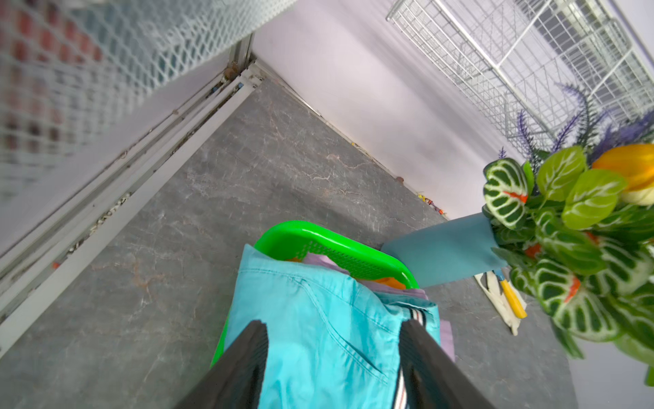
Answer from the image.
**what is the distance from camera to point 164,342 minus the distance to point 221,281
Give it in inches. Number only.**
-2.0

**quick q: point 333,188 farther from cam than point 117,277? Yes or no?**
Yes.

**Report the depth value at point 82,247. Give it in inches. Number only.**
10.5

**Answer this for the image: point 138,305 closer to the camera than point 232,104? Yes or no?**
Yes.

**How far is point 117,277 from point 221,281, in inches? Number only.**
4.4

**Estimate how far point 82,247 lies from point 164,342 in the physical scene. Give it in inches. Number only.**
5.6

